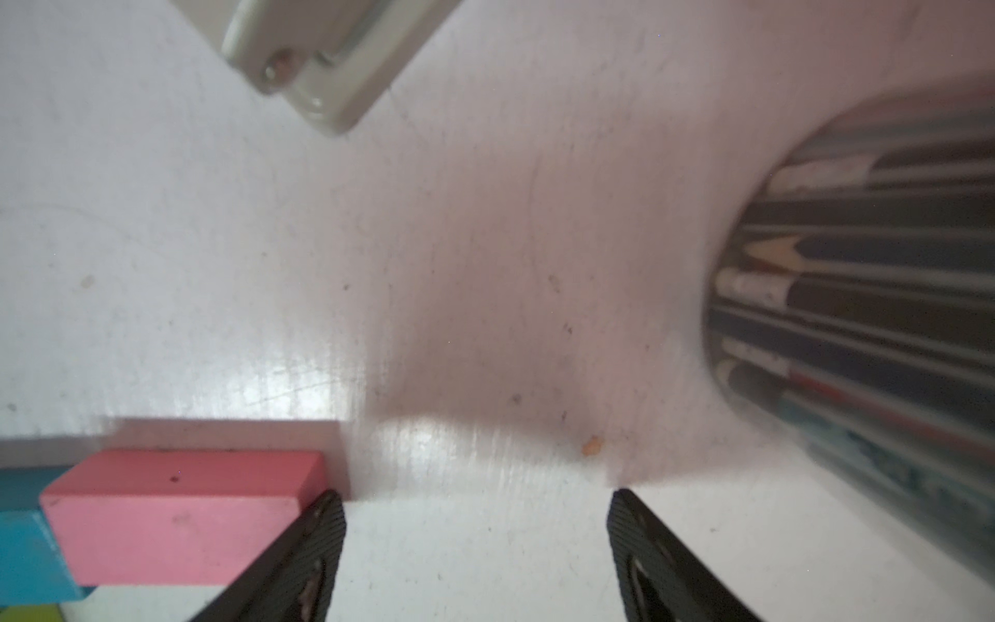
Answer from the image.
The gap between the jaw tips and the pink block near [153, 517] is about 80 mm.
